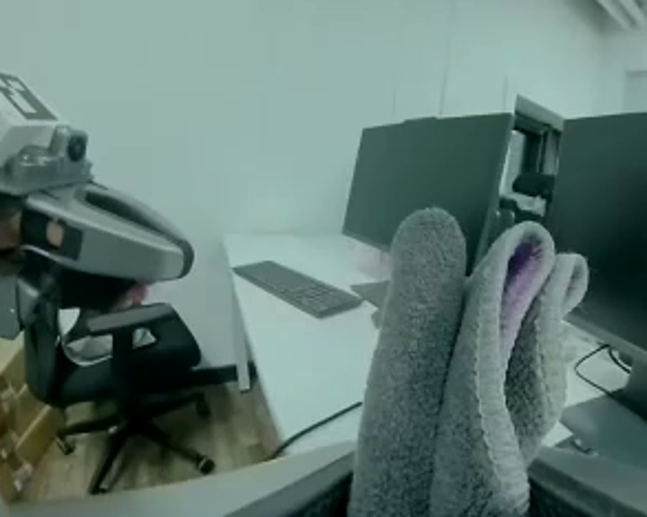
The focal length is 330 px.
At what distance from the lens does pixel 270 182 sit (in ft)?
5.225

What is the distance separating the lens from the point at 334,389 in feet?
1.503

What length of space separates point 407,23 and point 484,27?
590 mm

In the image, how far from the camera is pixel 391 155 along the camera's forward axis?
2.687ft

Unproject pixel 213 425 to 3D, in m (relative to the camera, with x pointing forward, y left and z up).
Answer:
(1.458, 0.528, -0.728)

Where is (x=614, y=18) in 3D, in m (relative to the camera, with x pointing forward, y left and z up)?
(1.789, -2.274, 2.181)

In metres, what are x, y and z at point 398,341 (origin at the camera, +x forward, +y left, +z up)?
(0.081, -0.018, -0.021)

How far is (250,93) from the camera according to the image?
1.475m

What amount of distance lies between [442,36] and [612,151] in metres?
1.772

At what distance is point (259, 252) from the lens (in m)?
1.259

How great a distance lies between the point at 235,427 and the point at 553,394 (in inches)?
63.80

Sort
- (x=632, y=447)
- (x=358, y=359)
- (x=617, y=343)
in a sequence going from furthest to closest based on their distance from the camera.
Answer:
(x=358, y=359), (x=617, y=343), (x=632, y=447)

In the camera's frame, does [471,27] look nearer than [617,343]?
No

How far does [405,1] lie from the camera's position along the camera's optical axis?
154.6cm

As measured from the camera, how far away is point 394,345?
81 mm

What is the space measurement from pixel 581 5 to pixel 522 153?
1.481m

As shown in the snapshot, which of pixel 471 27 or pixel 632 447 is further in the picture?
pixel 471 27

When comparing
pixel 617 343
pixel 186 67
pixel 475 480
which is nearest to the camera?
pixel 475 480

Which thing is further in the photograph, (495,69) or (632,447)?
(495,69)

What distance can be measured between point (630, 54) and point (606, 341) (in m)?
3.372

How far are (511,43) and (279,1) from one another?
151.9 cm

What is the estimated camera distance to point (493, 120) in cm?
52.4

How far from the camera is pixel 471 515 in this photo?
0.182ft
